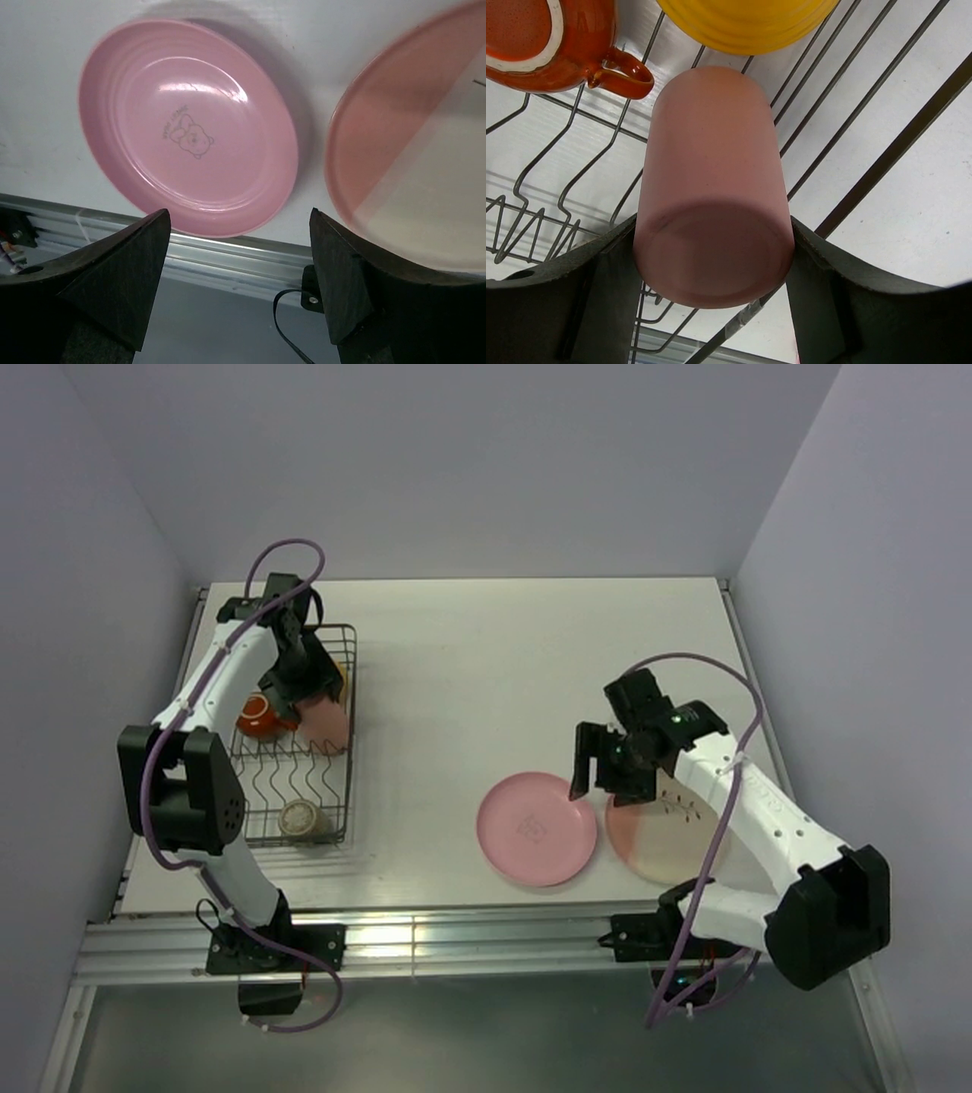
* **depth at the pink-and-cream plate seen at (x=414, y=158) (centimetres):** 22
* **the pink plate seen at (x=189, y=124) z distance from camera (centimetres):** 27
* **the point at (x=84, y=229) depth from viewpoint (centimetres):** 41
